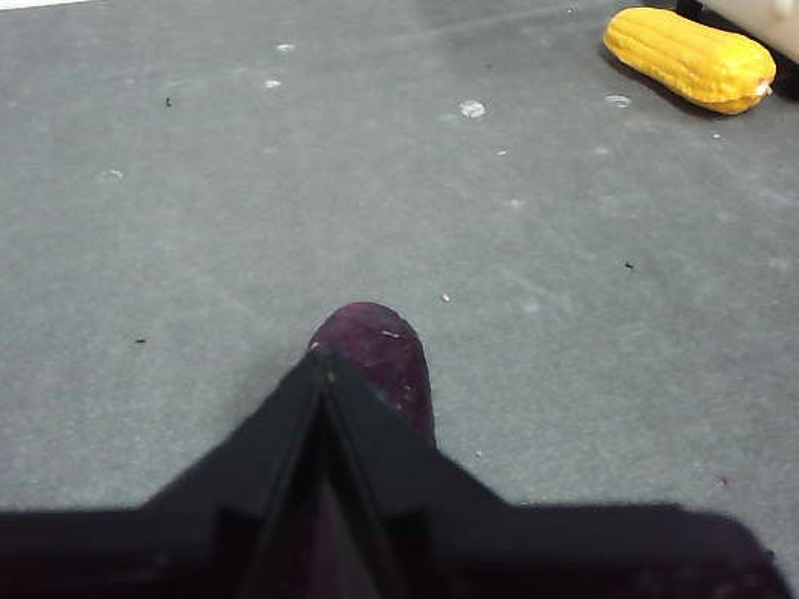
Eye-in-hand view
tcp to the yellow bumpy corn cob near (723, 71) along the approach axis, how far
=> 11.7 in.
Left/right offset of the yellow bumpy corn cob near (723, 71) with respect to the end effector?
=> Right by 8.9 in.
